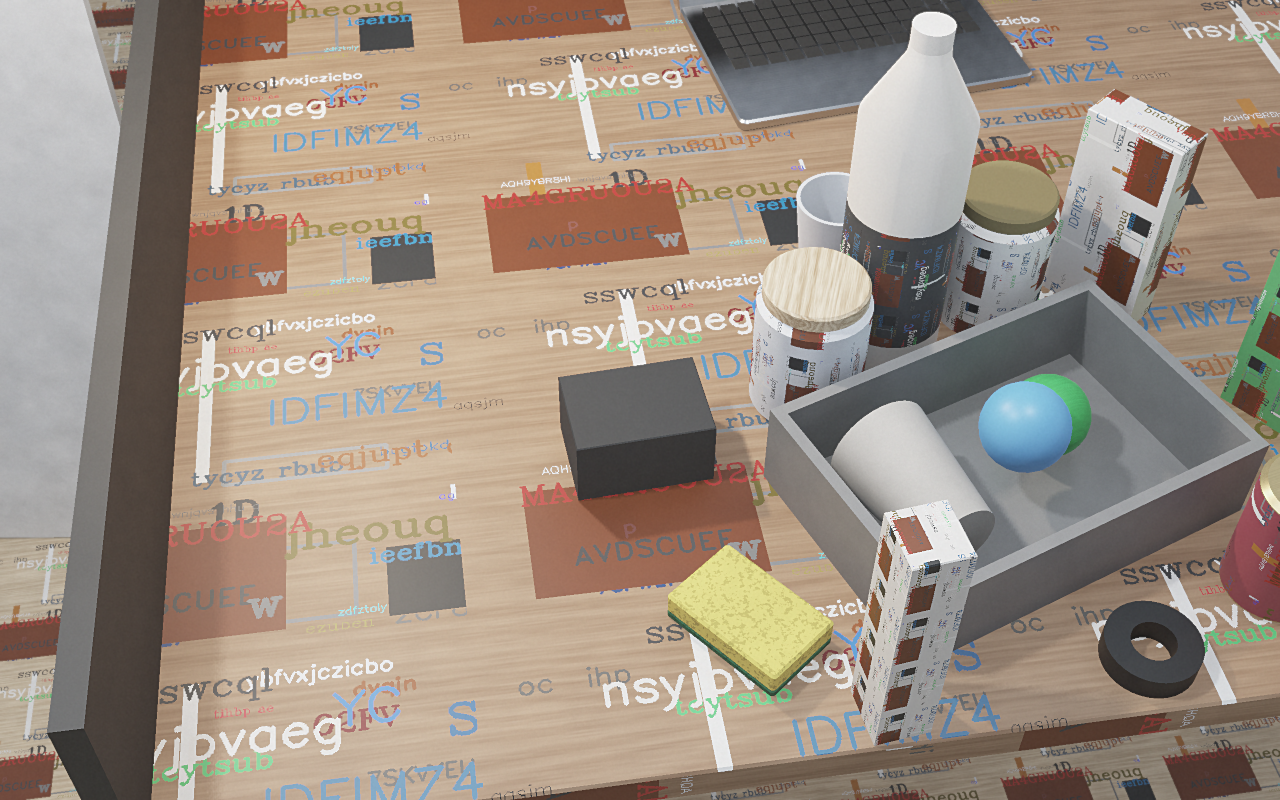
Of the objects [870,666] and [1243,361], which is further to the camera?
[1243,361]

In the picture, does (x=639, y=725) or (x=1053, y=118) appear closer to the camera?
(x=639, y=725)

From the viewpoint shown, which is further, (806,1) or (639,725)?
(806,1)

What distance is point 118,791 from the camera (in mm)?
934

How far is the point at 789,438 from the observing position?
113.9cm

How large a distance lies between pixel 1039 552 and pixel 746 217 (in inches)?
18.73

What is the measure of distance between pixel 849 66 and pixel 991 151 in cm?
17.3

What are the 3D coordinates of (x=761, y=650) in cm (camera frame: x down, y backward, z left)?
(17.1, -106.8, -8.3)

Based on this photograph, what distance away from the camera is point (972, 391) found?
4.127 feet

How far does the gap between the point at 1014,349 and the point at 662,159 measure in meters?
0.402

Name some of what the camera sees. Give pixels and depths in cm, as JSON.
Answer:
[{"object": "jar", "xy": [1001, 243], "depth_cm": 122.3}, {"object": "ball", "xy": [1025, 427], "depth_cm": 111.5}]

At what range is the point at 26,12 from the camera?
1519mm

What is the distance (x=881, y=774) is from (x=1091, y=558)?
0.840 meters

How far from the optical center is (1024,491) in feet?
3.916

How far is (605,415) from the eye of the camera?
46.03 inches

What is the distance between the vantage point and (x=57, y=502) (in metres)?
2.060

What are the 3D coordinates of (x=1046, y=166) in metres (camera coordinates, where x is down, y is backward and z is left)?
(-0.219, -1.468, -0.381)

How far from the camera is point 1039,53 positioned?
1.593 meters
